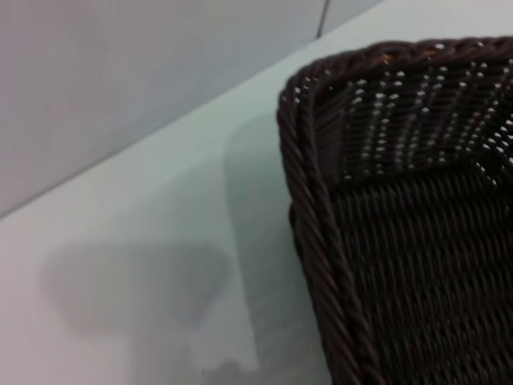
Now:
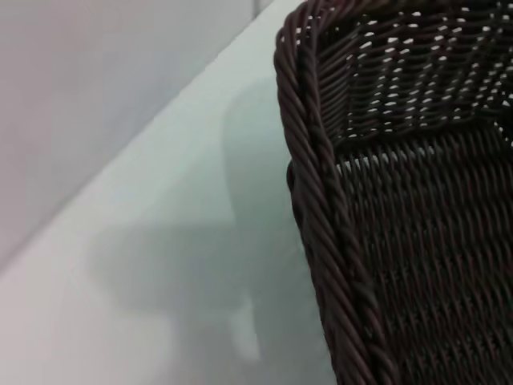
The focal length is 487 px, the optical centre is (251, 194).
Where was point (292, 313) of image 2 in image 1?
[298, 328]
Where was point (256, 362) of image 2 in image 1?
[259, 369]
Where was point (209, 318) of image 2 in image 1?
[220, 321]
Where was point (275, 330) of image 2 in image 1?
[280, 342]
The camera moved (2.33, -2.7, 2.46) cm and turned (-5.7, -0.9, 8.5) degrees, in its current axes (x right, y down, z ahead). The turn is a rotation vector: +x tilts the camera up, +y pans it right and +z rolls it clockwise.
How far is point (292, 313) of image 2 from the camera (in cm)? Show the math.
Same point in image 1: (298, 328)
Lens distortion: small
Corrected for the turn = (298, 328) rotated by (5.7, 0.9, -8.5) degrees = (320, 269)
Parallax in y = 269 - 313 = -44 px
Pixels from centre = 269 - 194 = 75 px
Depth = (focal length * move down - pixels from centre * move ahead) / parallax = (487 * (-2.7) - 75 * 2.46) / (-44) = (-1314.9 - 184.5) / (-44) = -1499.4 / (-44) = 34.1 cm
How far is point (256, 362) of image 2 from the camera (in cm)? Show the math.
Same point in image 1: (259, 369)
Lens distortion: small
Corrected for the turn = (259, 369) rotated by (5.7, 0.9, -8.5) degrees = (288, 313)
Parallax in y = 313 - 362 = -49 px
Pixels from centre = 313 - 194 = 119 px
Depth = (focal length * move down - pixels from centre * move ahead) / parallax = (487 * (-2.7) - 119 * 2.46) / (-49) = (-1314.9 - 292.74) / (-49) = -1607.64 / (-49) = 32.8 cm
